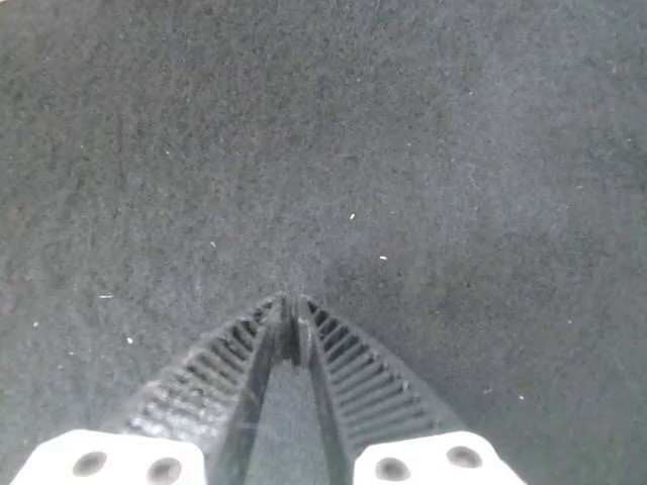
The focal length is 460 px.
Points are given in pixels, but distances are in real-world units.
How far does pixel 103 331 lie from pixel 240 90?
9.1 cm

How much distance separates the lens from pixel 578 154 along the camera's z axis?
0.153 m

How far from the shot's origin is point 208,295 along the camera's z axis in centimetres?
14.9

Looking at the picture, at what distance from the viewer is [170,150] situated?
0.505ft

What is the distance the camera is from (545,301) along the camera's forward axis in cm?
15.0

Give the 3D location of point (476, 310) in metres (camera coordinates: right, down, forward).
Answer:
(0.052, 0.024, 0.150)

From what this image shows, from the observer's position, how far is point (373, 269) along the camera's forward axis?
0.150 metres

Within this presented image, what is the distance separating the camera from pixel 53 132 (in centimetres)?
15.6

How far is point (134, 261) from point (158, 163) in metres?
0.033

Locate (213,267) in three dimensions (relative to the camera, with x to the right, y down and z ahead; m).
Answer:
(-0.034, 0.010, 0.150)

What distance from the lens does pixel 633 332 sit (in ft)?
0.490

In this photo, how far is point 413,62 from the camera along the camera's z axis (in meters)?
0.156

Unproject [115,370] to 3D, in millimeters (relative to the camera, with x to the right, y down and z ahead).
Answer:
(-64, 43, 147)

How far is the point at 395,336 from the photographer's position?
0.487ft

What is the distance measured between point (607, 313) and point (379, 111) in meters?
0.100

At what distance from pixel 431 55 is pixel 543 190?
0.193ft

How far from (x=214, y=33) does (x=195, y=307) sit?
9.2 centimetres

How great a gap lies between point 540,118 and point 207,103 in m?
0.112
